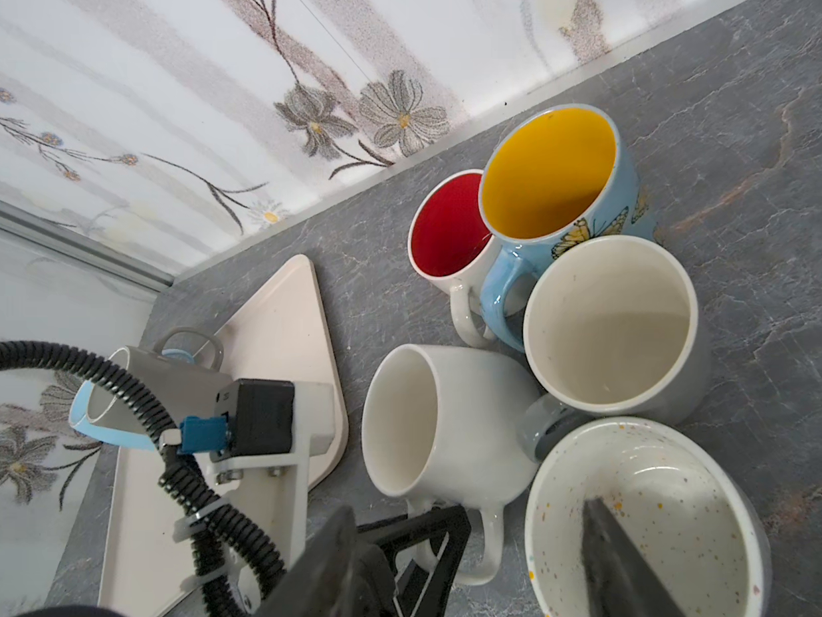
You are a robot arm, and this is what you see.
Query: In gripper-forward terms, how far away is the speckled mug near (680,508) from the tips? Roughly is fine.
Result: 10 cm
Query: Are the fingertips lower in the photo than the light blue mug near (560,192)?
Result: yep
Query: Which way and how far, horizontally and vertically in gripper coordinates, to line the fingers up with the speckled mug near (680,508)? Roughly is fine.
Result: 12 cm right, 13 cm down
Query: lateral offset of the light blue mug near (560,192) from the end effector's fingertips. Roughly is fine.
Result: 6 cm right
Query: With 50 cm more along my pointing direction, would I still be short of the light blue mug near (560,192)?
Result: nope
